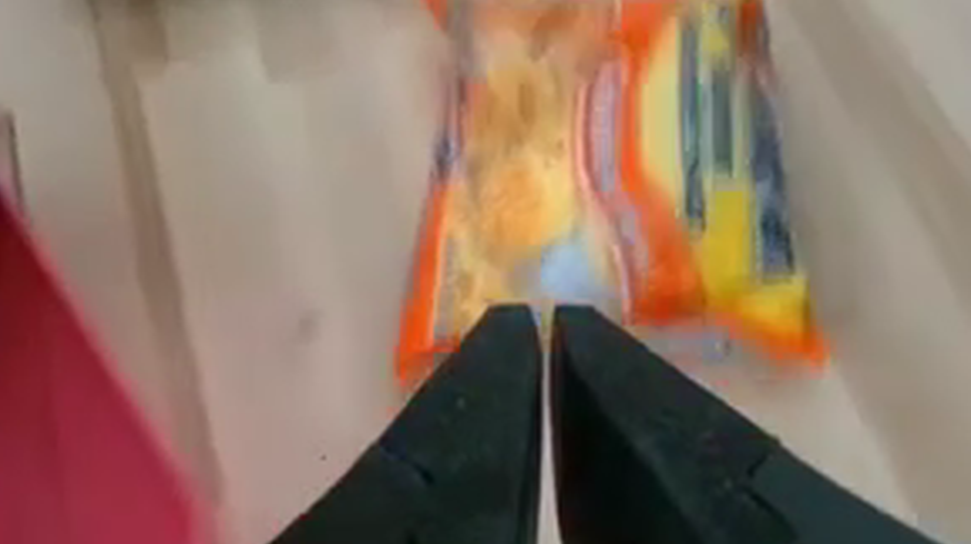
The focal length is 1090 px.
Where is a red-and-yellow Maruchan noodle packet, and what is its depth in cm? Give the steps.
Location: (609, 166)
Endpoints: (435, 177), (781, 159)
Apparent span = sqrt((781 - 435)^2 + (177 - 159)^2) = 346 px
True span ≈ 10.0 cm
Depth = focal length * true span / apparent span = 1090 * 10.0 / 346 = 31.5 cm
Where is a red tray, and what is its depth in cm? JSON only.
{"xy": [25, 488], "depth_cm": 30.8}
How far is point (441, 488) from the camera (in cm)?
6.8
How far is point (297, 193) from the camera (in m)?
0.356
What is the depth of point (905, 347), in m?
0.318
